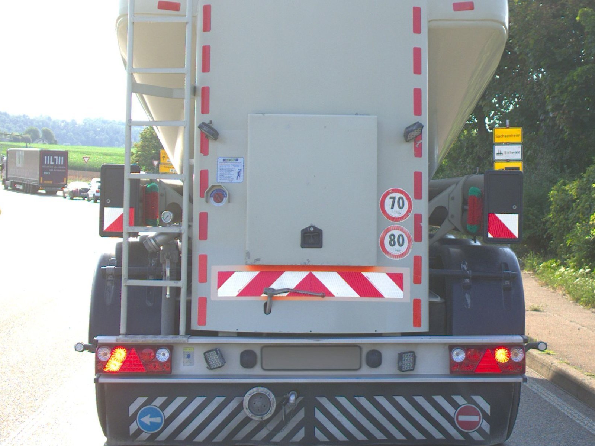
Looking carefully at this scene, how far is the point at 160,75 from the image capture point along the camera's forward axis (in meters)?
7.88

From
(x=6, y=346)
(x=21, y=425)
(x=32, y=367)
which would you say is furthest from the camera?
(x=6, y=346)

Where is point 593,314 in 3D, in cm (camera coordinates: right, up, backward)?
(379, -116, -1626)

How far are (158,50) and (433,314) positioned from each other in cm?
224

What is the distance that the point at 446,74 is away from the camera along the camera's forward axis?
7574mm

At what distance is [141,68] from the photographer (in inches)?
314

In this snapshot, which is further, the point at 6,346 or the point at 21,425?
the point at 6,346

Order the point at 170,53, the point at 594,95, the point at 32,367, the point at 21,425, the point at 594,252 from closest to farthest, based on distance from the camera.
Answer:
1. the point at 170,53
2. the point at 21,425
3. the point at 32,367
4. the point at 594,252
5. the point at 594,95

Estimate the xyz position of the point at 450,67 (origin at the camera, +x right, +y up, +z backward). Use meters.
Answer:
(0.92, 0.93, -7.70)

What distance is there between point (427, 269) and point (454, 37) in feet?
4.52

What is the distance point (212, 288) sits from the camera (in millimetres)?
7159

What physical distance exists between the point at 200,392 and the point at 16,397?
289cm

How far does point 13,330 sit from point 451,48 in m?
8.17

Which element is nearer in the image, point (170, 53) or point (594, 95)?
point (170, 53)

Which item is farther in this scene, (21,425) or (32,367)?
(32,367)

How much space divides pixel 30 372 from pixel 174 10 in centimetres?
464

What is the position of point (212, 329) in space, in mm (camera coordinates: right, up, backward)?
(-474, -593, -7142)

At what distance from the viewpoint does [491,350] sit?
717 cm

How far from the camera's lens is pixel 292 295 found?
7043mm

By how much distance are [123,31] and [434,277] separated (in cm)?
243

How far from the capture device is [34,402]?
9508 mm

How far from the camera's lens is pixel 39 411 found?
902cm

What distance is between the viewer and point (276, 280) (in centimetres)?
710
